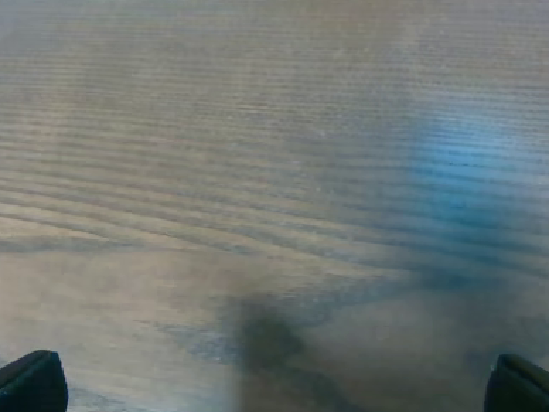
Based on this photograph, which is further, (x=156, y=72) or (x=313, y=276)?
(x=156, y=72)

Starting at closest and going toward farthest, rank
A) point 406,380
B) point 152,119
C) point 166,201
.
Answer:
1. point 406,380
2. point 166,201
3. point 152,119

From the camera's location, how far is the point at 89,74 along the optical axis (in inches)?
10.69

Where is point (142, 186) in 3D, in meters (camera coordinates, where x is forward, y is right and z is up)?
(0.230, -0.066, 0.010)

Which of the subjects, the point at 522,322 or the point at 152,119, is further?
the point at 152,119

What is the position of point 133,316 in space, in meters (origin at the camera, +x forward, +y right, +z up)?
(0.200, -0.062, -0.048)

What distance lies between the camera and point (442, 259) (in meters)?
0.191

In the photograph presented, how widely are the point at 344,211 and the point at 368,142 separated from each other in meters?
0.039

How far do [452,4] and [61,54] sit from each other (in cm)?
23.2

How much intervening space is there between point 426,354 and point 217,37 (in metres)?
0.203

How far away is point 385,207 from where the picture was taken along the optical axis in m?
0.205

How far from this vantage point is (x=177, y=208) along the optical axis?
0.221 meters

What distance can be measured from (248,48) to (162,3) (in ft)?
0.243

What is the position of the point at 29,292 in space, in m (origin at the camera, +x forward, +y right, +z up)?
(0.213, -0.115, -0.040)

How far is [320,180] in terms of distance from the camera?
216 mm

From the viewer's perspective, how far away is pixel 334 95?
9.33 inches

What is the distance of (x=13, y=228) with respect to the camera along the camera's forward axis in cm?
23.0

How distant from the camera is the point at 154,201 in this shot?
0.225 m

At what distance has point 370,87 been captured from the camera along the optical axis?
0.774 feet

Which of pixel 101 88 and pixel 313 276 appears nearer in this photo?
pixel 313 276

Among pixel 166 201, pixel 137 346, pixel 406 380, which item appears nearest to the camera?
pixel 406 380

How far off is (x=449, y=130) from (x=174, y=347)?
0.158 meters

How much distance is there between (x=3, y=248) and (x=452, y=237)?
0.212 metres
